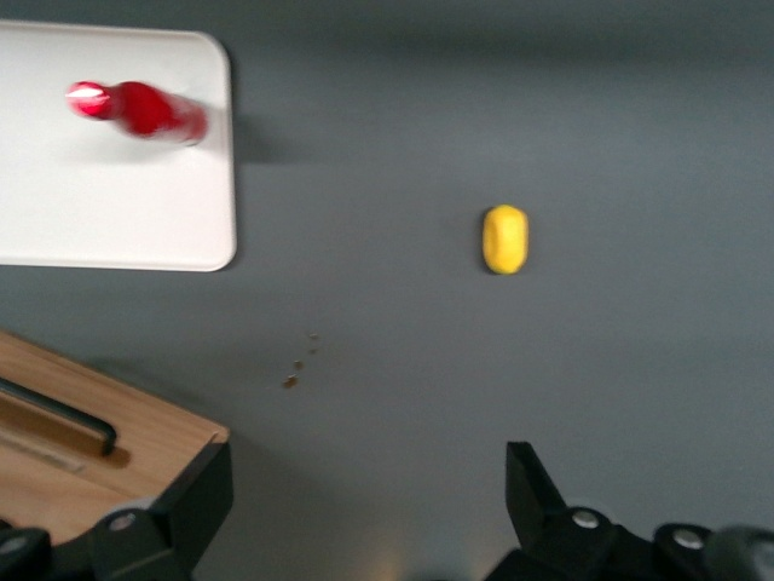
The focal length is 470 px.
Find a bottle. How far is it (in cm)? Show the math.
Location: (151, 114)
Edges: (128, 133), (146, 84)
Span in pixels = √((146 - 128)² + (133 - 84)²) = 52 px
Real span ≈ 4.6 cm
Distance = focal length × real span / span in pixels = 470 × 4.6 / 52 = 41.6 cm
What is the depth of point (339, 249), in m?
0.579
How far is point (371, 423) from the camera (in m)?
0.642
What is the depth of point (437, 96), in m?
0.536
